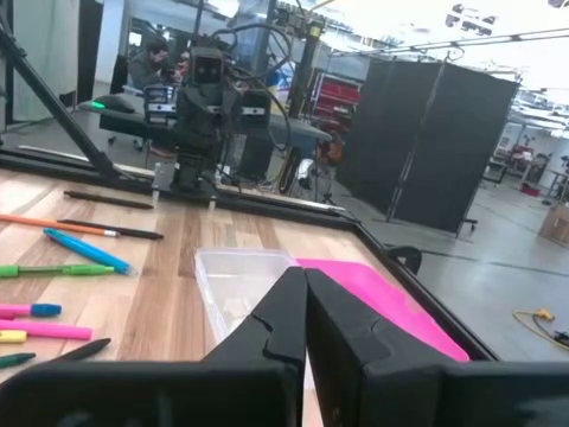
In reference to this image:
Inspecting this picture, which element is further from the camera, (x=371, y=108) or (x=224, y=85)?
(x=371, y=108)

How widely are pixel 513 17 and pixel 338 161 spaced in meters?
2.468

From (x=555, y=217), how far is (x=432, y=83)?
2.592 metres

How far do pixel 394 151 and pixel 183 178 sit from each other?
3.728 metres

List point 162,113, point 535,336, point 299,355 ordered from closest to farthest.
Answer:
1. point 299,355
2. point 162,113
3. point 535,336

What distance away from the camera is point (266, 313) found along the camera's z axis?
0.075 metres

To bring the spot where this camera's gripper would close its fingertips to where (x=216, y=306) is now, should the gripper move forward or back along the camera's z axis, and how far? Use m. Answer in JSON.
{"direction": "forward", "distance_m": 0.292}

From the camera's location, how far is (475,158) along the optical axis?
3905 millimetres

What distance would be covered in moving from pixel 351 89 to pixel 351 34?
0.602 meters

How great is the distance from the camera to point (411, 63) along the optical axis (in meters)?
3.970

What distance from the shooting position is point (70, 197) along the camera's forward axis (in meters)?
0.613

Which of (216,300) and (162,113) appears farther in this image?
(162,113)

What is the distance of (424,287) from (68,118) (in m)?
0.654

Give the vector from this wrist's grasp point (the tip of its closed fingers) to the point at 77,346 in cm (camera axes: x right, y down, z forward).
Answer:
(-18.3, 9.5, 21.1)

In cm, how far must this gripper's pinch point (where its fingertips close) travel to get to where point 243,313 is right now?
34.0

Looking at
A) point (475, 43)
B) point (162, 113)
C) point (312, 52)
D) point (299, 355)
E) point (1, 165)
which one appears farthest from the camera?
point (475, 43)

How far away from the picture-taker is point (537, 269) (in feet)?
13.143

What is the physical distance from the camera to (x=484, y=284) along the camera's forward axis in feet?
10.698

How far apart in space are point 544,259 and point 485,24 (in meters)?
2.727

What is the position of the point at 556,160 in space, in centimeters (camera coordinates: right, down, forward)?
(341.0, -66.2, 495.6)

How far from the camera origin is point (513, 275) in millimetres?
3643

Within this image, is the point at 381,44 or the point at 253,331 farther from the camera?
the point at 381,44

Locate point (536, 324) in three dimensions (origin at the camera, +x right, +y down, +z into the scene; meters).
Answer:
(1.775, 0.783, 2.772)

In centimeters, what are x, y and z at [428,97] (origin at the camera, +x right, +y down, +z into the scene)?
(138.4, -111.4, 377.1)

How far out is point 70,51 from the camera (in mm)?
4107

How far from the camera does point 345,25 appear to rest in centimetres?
440.1

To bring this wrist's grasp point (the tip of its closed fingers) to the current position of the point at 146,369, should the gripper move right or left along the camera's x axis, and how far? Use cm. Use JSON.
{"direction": "left", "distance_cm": 1.8}
